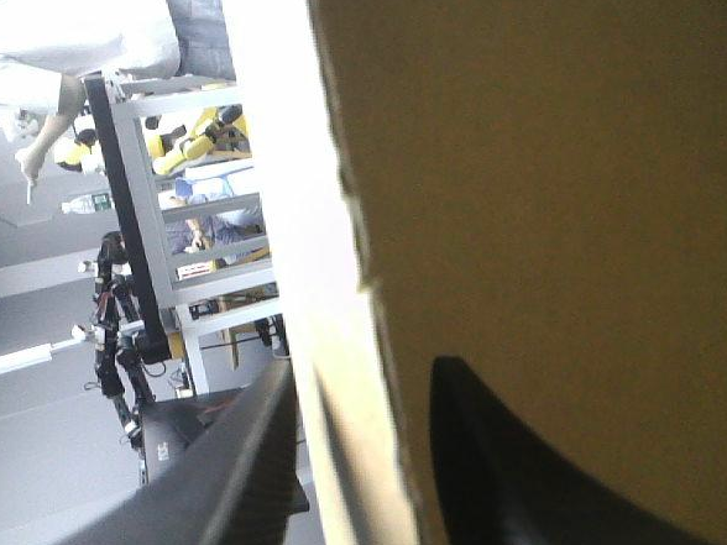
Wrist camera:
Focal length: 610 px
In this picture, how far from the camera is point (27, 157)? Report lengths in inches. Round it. Approximately 69 inches.
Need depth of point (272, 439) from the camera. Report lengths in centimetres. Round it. Close to 9 centimetres.
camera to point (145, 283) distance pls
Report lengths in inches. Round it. I'd say 68 inches.
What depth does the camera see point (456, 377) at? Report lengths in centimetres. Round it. Roughly 11 centimetres.
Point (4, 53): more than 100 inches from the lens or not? No
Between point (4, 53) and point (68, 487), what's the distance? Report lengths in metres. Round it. Close to 1.86 metres.
